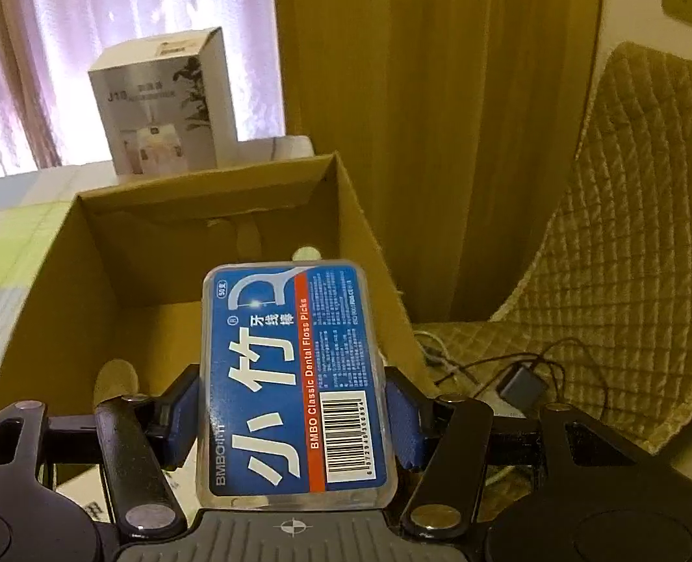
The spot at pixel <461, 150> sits 74.9cm from the camera.
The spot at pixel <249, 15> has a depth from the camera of 125.4cm.
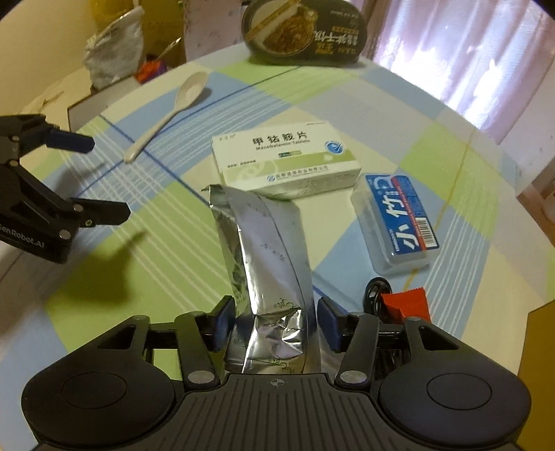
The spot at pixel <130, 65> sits 71.3cm from the camera.
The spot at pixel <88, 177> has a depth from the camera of 21.7cm.
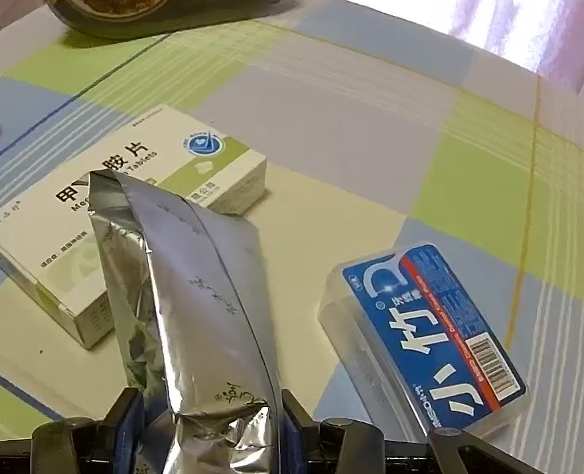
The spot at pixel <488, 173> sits 30.6cm from the camera.
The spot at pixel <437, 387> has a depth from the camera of 16.3cm.
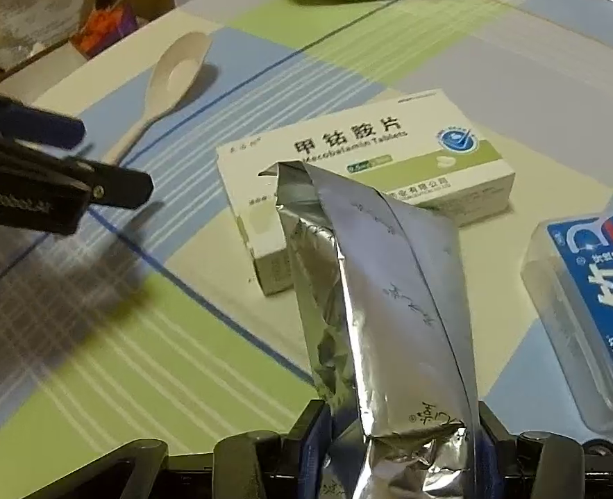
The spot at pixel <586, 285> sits 17.0cm from the camera.
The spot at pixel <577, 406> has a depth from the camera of 17.2cm.
